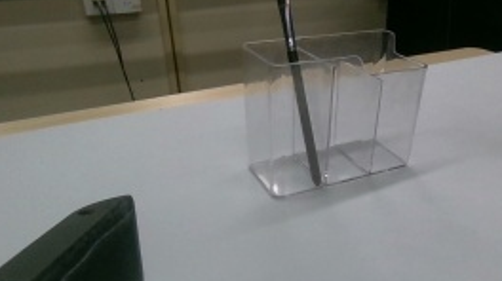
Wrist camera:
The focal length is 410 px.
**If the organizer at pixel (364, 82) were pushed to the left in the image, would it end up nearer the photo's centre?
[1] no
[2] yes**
[2] yes

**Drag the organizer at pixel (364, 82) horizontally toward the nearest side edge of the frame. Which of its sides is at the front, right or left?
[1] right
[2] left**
[1] right

